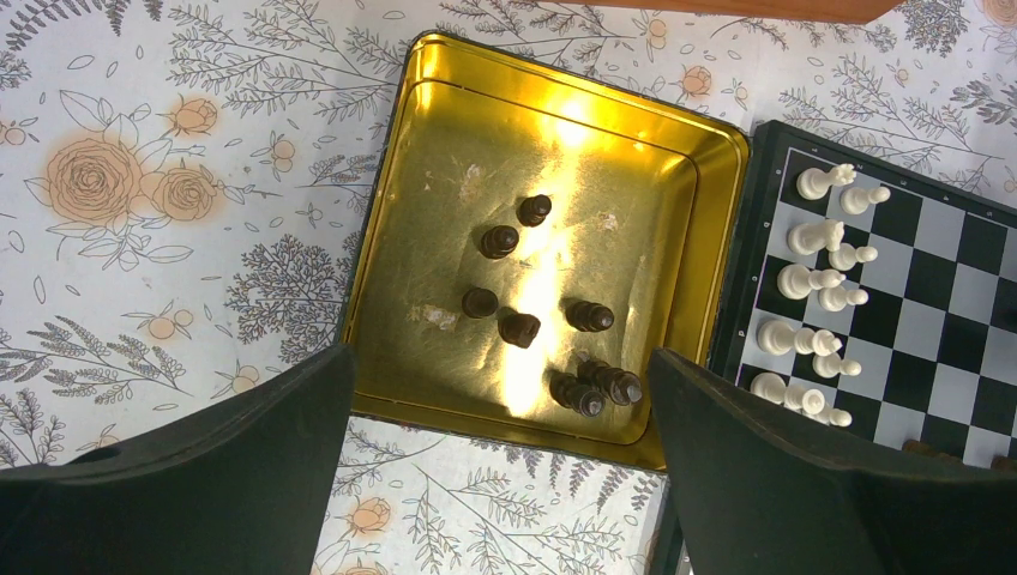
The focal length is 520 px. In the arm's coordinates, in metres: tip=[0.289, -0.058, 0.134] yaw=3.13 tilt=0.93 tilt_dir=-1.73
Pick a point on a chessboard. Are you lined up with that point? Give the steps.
Chessboard: pixel (930, 336)
Going straight down, the gripper lands at: (463, 339)
Offset right in the picture ≈ 0.279 m
Offset up in the picture ≈ -0.001 m
Picture right, in the arm's axes = (cos(yaw), sin(yaw)) = (cos(3.13), sin(3.13)) = (-1.000, 0.012)
Picture up, in the arm's axes = (-sin(yaw), cos(yaw)) = (-0.012, -1.000)
Move = offset right × picture right + offset up × picture up = 0.279 × (-1.000, 0.012) + (-0.001) × (-0.012, -1.000) = (-0.279, 0.004) m
Goal = tip + move = (0.289, -0.058) + (-0.279, 0.004) = (0.010, -0.054) m
Distance to move = √((-0.279)² + 0.004²) = 0.279 m
Lined up (within 0.02 m)? 0.279 ≥ 0.02, so no
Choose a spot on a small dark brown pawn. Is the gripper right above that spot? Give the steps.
Small dark brown pawn: pixel (499, 240)
Going straight down, the gripper lands at: (463, 339)
Offset right in the picture ≈ 0.016 m
Offset up in the picture ≈ 0.049 m
Picture right, in the arm's axes = (cos(yaw), sin(yaw)) = (cos(3.13), sin(3.13)) = (-1.000, 0.012)
Picture up, in the arm's axes = (-sin(yaw), cos(yaw)) = (-0.012, -1.000)
Move = offset right × picture right + offset up × picture up = 0.016 × (-1.000, 0.012) + 0.049 × (-0.012, -1.000) = (-0.017, -0.049) m
Goal = tip + move = (0.289, -0.058) + (-0.017, -0.049) = (0.272, -0.107) m
Distance to move = √((-0.017)² + (-0.049)²) = 0.052 m
Lined up (within 0.02 m)? 0.052 ≥ 0.02, so no
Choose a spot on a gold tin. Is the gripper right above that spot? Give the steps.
Gold tin: pixel (513, 131)
Going straight down, the gripper lands at: (463, 339)
Offset right in the picture ≈ 0.027 m
Offset up in the picture ≈ 0.110 m
Picture right, in the arm's axes = (cos(yaw), sin(yaw)) = (cos(3.13), sin(3.13)) = (-1.000, 0.012)
Picture up, in the arm's axes = (-sin(yaw), cos(yaw)) = (-0.012, -1.000)
Move = offset right × picture right + offset up × picture up = 0.027 × (-1.000, 0.012) + 0.110 × (-0.012, -1.000) = (-0.028, -0.110) m
Goal = tip + move = (0.289, -0.058) + (-0.028, -0.110) = (0.261, -0.168) m
Distance to move = √((-0.028)² + (-0.110)²) = 0.114 m
Lined up (within 0.02 m)? 0.114 ≥ 0.02, so no
